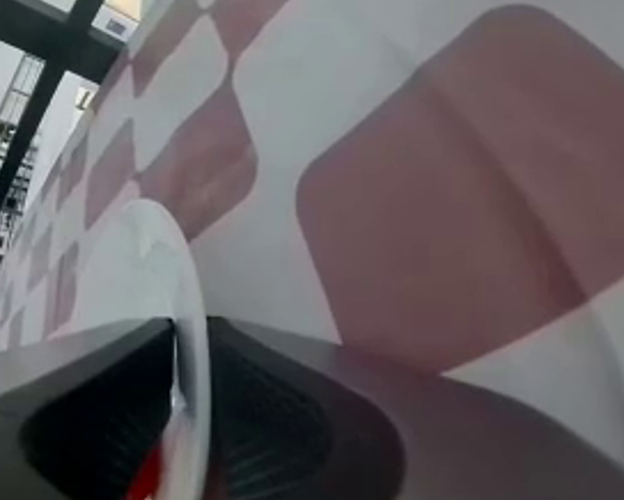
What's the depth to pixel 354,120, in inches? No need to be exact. 4 in
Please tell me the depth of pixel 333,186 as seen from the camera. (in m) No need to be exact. 0.11 m
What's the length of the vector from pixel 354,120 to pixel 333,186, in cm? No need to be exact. 2 cm
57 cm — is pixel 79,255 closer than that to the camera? Yes
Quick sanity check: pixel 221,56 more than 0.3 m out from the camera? No
